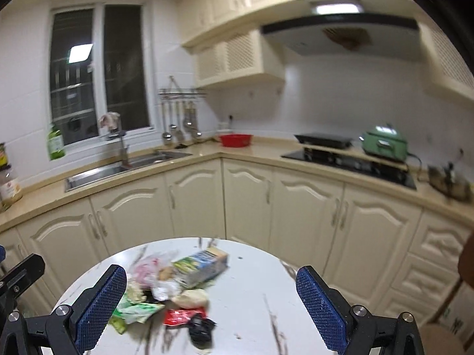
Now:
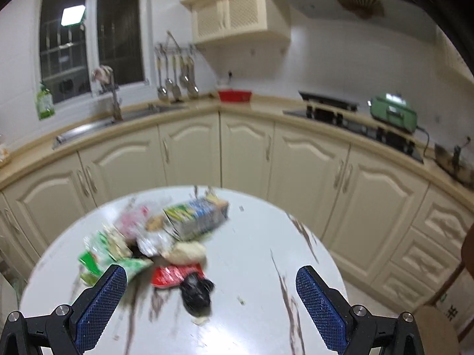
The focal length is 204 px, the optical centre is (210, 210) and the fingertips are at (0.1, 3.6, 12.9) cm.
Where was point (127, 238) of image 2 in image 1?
[142, 286]
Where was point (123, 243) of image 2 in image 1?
[139, 290]
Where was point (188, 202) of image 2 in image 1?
[193, 255]
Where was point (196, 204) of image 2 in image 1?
[199, 257]
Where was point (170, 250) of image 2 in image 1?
[179, 296]
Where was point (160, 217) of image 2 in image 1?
[169, 269]
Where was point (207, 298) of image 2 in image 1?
[209, 334]
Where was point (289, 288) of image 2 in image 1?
[279, 325]
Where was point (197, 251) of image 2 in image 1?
[201, 297]
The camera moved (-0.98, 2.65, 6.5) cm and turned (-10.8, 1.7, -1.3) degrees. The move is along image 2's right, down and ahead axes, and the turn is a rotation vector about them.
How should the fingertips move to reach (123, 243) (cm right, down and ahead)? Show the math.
Match in image 1: (139, 290)
Lens distortion: too large to triangulate
Depth: about 28.8 cm
Right of the camera: about -13.3 cm
Down from the camera: about 4.9 cm
From the fingertips = (right, down, depth) - fingertips = (-13.3, 4.9, 28.8) - (0.1, 3.6, 12.9) = (-13.4, 1.3, 15.9) cm
Between the fingers? no
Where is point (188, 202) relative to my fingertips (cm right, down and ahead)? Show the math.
Match in image 1: (193, 255)
Lens distortion: too large to triangulate
Depth: about 35.4 cm
Right of the camera = (x - centre x) * depth / focal length = (188 - 210) * 35.4 / 204 = -3.8 cm
Down from the camera = (y - centre y) * depth / focal length = (202 - 210) * 35.4 / 204 = -1.4 cm
From the fingertips = (right, down, depth) - fingertips = (-3.8, -1.4, 35.4) - (0.1, 3.6, 12.9) = (-3.9, -5.0, 22.5) cm
Between the fingers? no
